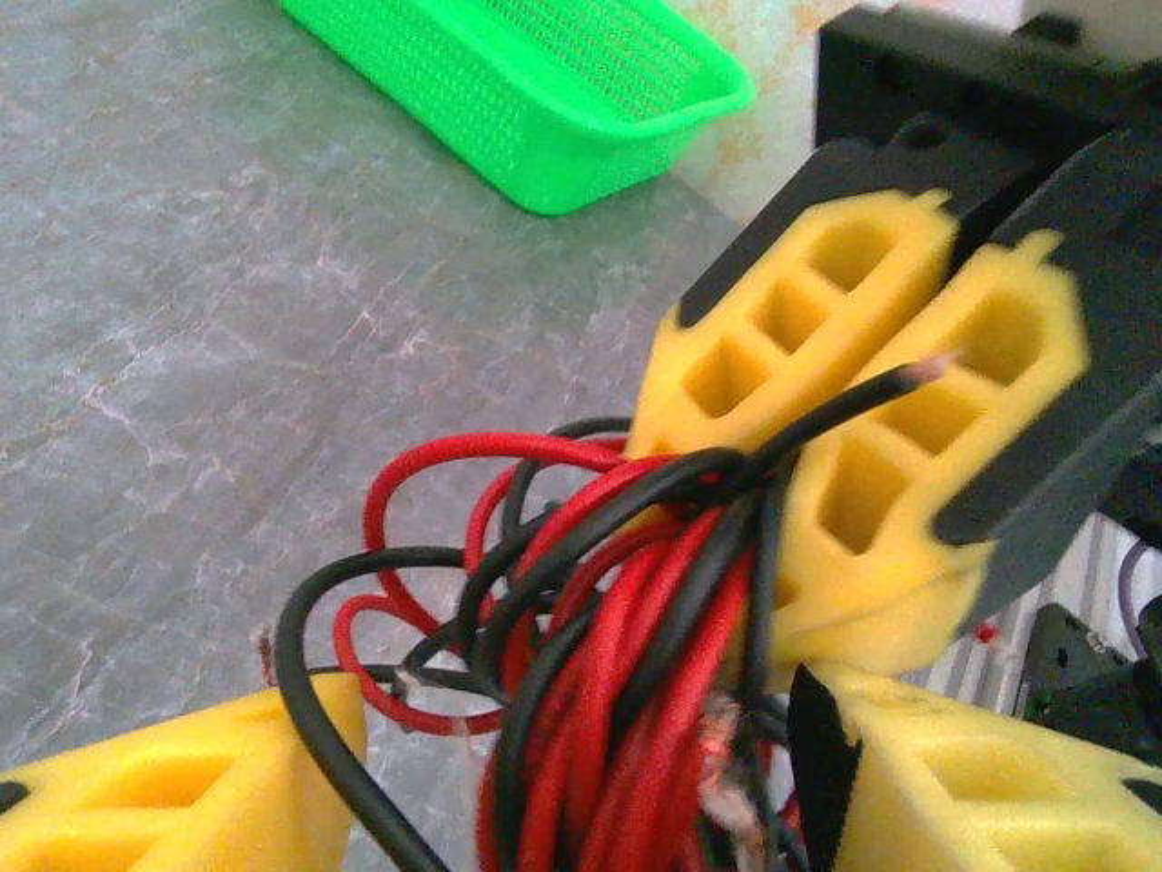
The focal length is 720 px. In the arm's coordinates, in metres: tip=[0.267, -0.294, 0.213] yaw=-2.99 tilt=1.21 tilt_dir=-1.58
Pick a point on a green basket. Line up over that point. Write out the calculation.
Green basket: pixel (511, 104)
Spot straight below the gripper: (581, 702)
Offset right in the picture ≈ -0.001 m
Offset up in the picture ≈ 0.414 m
Picture right, in the arm's axes = (cos(yaw), sin(yaw)) = (cos(-2.99), sin(-2.99)) = (-0.989, -0.151)
Picture up, in the arm's axes = (-sin(yaw), cos(yaw)) = (0.151, -0.989)
Move = offset right · picture right + offset up · picture up = -0.001 · (-0.989, -0.151) + 0.414 · (0.151, -0.989) = (0.064, -0.409) m
Goal = tip + move = (0.267, -0.294) + (0.064, -0.409) = (0.331, -0.703) m
Distance to move = √(0.064² + (-0.409)²) = 0.414 m
Already lined up (within 0.02 m)? 0.414 ≥ 0.02, so no
